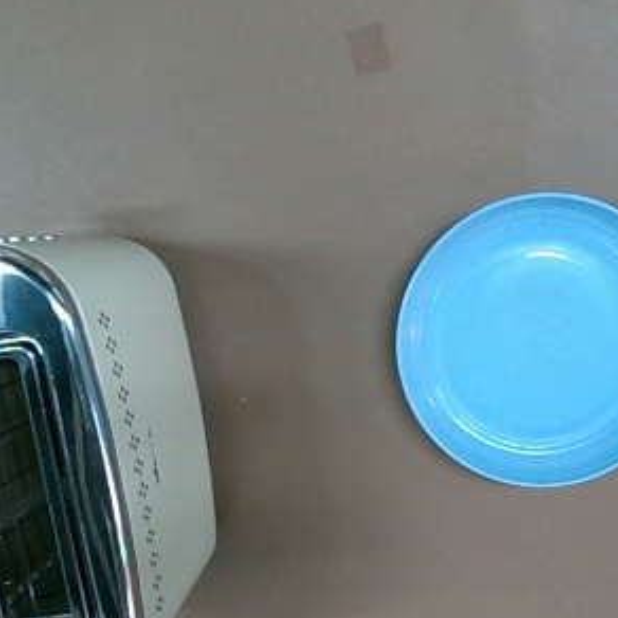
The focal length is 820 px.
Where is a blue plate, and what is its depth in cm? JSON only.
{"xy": [544, 320], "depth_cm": 56.1}
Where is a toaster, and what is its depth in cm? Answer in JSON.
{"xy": [51, 343], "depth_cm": 38.9}
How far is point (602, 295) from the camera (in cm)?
55.7
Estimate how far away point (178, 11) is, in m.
0.533
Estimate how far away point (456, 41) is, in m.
0.536
